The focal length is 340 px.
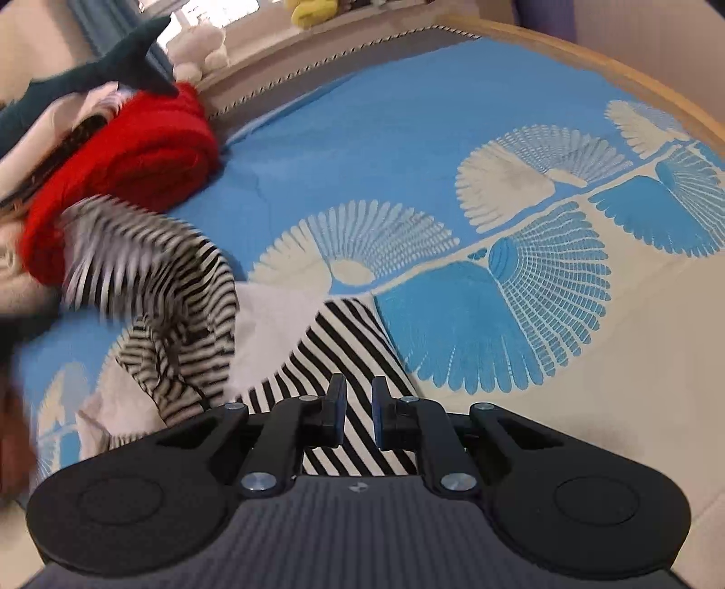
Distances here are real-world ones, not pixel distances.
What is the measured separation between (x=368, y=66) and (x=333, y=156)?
458 mm

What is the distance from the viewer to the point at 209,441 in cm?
7.0

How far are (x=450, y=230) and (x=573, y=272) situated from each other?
14.1 centimetres

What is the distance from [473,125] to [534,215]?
0.720 feet

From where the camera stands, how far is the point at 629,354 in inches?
8.66

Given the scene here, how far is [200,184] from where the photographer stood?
2.066 feet

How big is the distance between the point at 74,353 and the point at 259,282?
48.5cm

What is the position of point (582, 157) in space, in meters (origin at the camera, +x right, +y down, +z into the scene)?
(0.293, -0.196, 0.347)

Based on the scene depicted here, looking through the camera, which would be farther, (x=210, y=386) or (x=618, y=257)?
(x=210, y=386)

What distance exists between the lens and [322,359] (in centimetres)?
29.4

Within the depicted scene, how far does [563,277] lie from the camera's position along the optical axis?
0.28 meters

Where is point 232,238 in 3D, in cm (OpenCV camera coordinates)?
(-19.9, -10.4, 48.7)

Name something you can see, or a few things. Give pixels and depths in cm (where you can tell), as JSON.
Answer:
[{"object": "black-and-white striped garment", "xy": [335, 349], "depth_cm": 28.8}, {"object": "dark plush shark", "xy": [109, 68]}, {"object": "folded red blanket", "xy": [136, 159], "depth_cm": 50.7}]

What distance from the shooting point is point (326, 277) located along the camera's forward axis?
0.38 m

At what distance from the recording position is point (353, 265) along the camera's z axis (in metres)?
0.38

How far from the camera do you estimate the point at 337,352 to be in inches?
11.31

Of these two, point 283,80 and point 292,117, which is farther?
point 283,80

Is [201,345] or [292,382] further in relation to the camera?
[201,345]
